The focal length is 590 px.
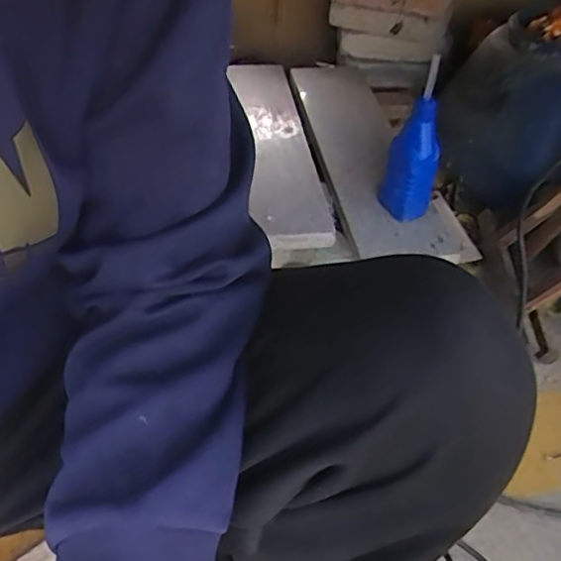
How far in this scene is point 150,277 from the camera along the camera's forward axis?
0.914 ft

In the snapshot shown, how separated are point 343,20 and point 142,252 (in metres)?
0.970

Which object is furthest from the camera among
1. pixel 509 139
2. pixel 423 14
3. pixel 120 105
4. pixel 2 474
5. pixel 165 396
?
pixel 423 14

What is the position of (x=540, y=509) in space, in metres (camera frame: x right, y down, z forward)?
(0.317, 0.279, 0.716)

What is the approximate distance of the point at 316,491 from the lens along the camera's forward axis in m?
0.275

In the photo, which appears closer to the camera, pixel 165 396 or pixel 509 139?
pixel 165 396

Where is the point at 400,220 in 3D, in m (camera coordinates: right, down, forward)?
(0.175, -0.087, 0.856)

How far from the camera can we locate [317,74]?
1.154 m

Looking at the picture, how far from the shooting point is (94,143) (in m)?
0.231

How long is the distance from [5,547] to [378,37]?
3.268 feet

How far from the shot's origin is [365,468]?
0.834 feet

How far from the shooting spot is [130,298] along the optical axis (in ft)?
0.926

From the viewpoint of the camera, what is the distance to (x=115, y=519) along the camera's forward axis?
0.786ft

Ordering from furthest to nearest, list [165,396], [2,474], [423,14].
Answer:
[423,14] > [2,474] > [165,396]

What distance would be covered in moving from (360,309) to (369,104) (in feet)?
2.780

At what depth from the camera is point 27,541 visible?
642mm

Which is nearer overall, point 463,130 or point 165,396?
point 165,396

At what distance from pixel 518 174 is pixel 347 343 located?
0.696m

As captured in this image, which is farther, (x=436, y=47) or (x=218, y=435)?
(x=436, y=47)

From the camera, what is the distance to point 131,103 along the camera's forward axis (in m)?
0.226

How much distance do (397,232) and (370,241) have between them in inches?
1.64

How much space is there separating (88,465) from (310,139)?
0.833 metres

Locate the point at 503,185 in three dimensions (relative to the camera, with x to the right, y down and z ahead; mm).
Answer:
(346, -147, 914)
